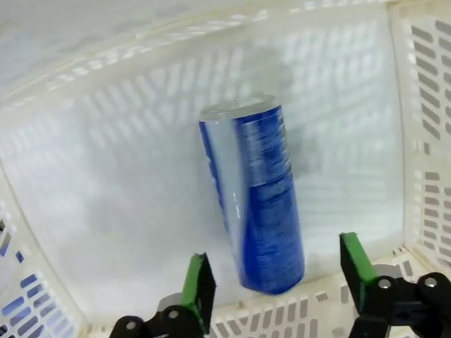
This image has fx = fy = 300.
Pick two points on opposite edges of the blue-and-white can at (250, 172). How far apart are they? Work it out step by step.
Actual size ~ 14.1 cm
Edges: (236, 100), (275, 293)
Size in pixels = sqrt((275 - 236)**2 + (293 - 100)**2) = 197 px
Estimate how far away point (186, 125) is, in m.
0.207
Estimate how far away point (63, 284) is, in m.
0.233
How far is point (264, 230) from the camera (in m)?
0.185
